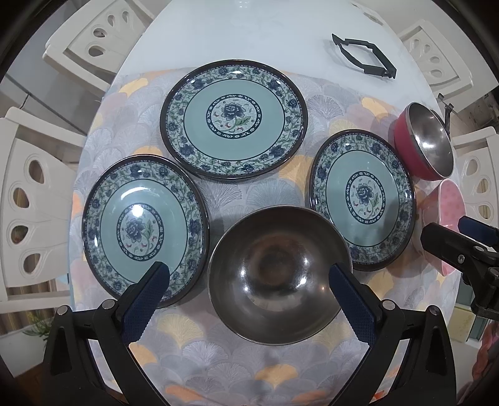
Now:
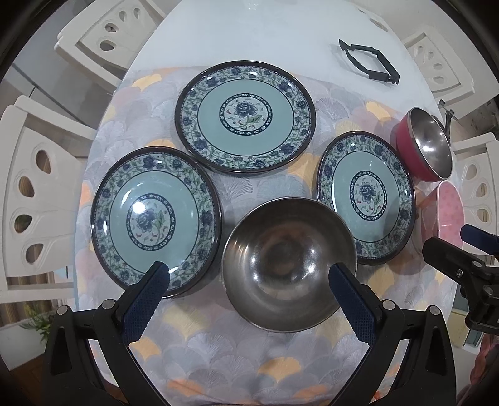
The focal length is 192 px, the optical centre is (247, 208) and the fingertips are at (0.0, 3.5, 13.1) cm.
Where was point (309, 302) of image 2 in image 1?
[302, 313]
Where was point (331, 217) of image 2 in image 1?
[323, 225]
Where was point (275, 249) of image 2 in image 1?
[266, 259]
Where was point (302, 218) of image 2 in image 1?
[293, 227]
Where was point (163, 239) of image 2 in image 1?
[153, 249]
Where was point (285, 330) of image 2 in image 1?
[276, 343]
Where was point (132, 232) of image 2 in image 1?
[122, 242]
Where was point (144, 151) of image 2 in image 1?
[131, 159]
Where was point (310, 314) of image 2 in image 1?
[302, 326]
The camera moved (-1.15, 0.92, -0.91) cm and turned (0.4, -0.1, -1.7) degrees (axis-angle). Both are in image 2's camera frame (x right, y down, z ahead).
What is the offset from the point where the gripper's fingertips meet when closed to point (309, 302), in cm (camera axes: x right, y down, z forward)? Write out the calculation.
Same point in image 1: (302, 313)
Lens distortion: too large to triangulate
Estimated depth: about 16.0 cm
Right of the camera: about 6.0 cm
Down from the camera: about 9.0 cm
Offset = (right, down, depth) - fingertips = (6.0, 9.0, 16.0) - (0.0, 3.5, 13.1) = (6.0, 5.5, 2.9) cm
Is that point where the fingertips would close? no
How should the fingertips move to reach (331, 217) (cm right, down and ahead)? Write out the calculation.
Same point in image 1: (323, 225)
Lens distortion: small
Corrected for the turn = (323, 225) rotated by (-0.4, 0.1, 1.7) degrees = (323, 229)
Shift in y = 229 - 217 = 12 px
Pixels from centre = 229 - 208 = 21 px
Depth = (focal length * move down - pixels from centre * move ahead) / shift = (192 * 0.92 - 21 * (-0.91)) / 12 = (176.64 - (-19.11)) / 12 = 195.75 / 12 = 16.3 cm
Right of the camera: about 7.7 cm
Down from the camera: about 0.9 cm
Offset = (right, down, depth) - fingertips = (7.7, 0.9, 16.3) - (0.0, 3.5, 13.1) = (7.7, -2.6, 3.2) cm
Is that point where the fingertips would close? no
